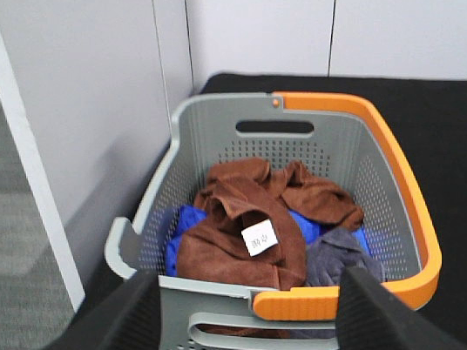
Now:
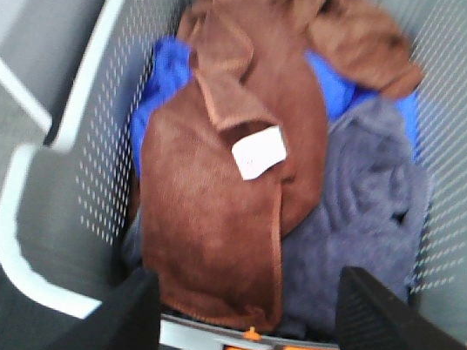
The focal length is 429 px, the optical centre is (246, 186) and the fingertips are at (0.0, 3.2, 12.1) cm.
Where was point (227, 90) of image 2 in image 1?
[236, 201]
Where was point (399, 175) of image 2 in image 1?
[360, 265]
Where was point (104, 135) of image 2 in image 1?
[151, 248]
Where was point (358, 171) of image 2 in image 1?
[330, 263]
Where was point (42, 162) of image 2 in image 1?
[129, 228]
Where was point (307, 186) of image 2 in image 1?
[295, 269]
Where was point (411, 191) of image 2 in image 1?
[370, 272]
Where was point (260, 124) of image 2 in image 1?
[259, 214]
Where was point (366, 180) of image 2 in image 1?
[337, 268]
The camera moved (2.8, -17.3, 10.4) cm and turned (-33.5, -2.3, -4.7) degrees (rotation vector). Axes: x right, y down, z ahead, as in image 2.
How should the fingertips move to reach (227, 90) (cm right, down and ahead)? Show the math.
Match in image 1: (236, 201)
Lens distortion: small
Corrected for the turn = (236, 201) rotated by (33.5, 2.3, 4.7) degrees = (264, -77)
Disparity in y = -77 − 90 = -167 px
Pixels from centre = -77 − 186 = -263 px
Depth = (focal length × move down − pixels from centre × move ahead) / disparity = (429 × (-17.3) − (-263) × 10.4) / (-167) = (-7421.7 − (-2735.2)) / (-167) = -4686.5 / (-167) = 28.1 cm
Right of the camera = (x − centre x) × depth / focal length = (227 − 246) × 28.1 / 429 = -1.2 cm
Down from the camera = (y − centre y) × depth / focal length = (90 − 186) × 28.1 / 429 = -6.3 cm
From the fingertips = (right, down, depth) − fingertips = (-1.2, -6.3, 28.1) − (0.0, 3.2, 12.1) = (-1.2, -9.5, 16.0) cm
Between the fingers? no
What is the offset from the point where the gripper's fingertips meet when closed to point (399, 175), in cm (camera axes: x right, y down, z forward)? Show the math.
Match in image 1: (360, 265)
Lens distortion: small
Corrected for the turn = (360, 265) rotated by (33.5, 2.3, 4.7) degrees = (391, 14)
Disparity in y = 14 − 175 = -161 px
Pixels from centre = 14 − 186 = -172 px
Depth = (focal length × move down − pixels from centre × move ahead) / disparity = (429 × (-17.3) − (-172) × 10.4) / (-161) = (-7421.7 − (-1788.8)) / (-161) = -5632.9 / (-161) = 35.0 cm
Right of the camera = (x − centre x) × depth / focal length = (399 − 246) × 35.0 / 429 = 12.5 cm
Down from the camera = (y − centre y) × depth / focal length = (175 − 186) × 35.0 / 429 = -0.9 cm
From the fingertips = (right, down, depth) − fingertips = (12.5, -0.9, 35.0) − (0.0, 3.2, 12.1) = (12.5, -4.1, 22.9) cm
Between the fingers? no
